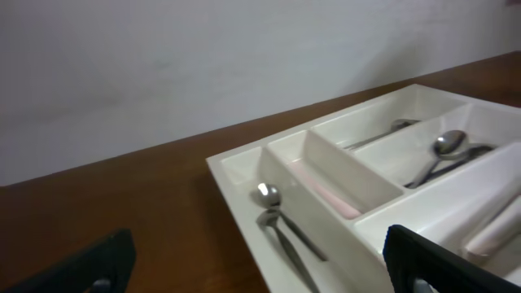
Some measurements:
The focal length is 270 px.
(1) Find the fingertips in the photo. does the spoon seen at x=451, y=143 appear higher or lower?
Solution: higher
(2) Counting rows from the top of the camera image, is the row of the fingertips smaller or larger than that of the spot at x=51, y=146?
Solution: larger
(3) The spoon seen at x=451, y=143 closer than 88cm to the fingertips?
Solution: yes
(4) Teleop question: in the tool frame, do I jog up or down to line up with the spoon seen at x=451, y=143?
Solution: down
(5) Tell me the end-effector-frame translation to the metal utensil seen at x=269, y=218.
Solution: 1.0cm to the right, then 15.5cm down, then 18.8cm forward
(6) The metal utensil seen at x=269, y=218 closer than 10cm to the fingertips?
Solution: no
